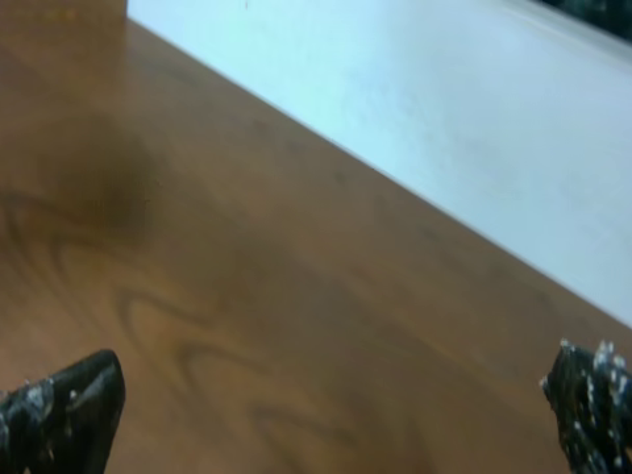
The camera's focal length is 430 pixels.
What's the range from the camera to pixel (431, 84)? About 75.9 centimetres.
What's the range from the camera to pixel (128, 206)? Around 58.0 centimetres.
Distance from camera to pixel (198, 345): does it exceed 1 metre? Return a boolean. False
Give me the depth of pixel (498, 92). Roughly 70.7 centimetres from the viewpoint.
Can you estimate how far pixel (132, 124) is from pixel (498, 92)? About 61.9 centimetres, straight-line.
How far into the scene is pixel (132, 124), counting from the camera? I'd estimate 72.5 centimetres.
